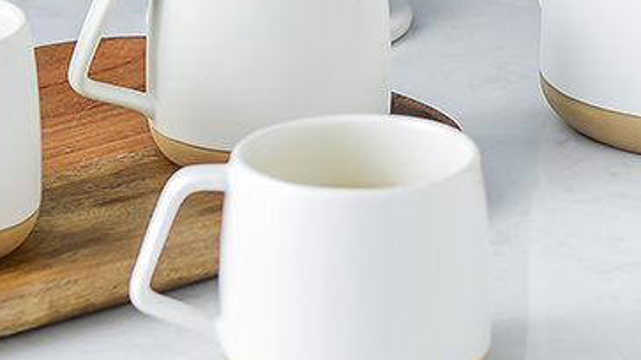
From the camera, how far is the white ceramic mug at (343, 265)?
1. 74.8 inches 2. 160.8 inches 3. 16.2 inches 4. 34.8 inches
4. 34.8 inches
